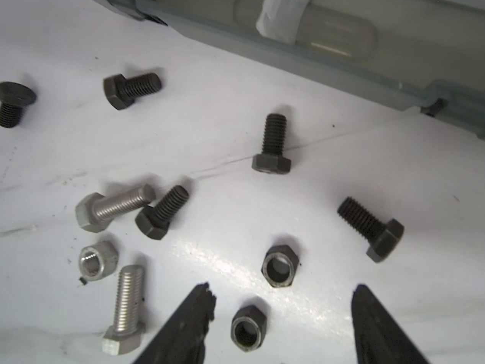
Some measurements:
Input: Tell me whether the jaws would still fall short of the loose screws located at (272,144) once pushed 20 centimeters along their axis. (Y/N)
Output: N.
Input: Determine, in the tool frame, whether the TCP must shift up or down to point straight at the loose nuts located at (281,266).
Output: Down.
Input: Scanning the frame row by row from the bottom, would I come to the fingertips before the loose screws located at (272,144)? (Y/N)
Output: Y.
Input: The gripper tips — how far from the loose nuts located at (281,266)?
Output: Approximately 2.9 inches.
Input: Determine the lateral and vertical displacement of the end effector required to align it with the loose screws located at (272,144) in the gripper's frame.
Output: Left: 0.1 inches and up: 0.9 inches.
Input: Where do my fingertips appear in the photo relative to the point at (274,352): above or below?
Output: Above.
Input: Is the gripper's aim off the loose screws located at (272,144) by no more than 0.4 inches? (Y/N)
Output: N.
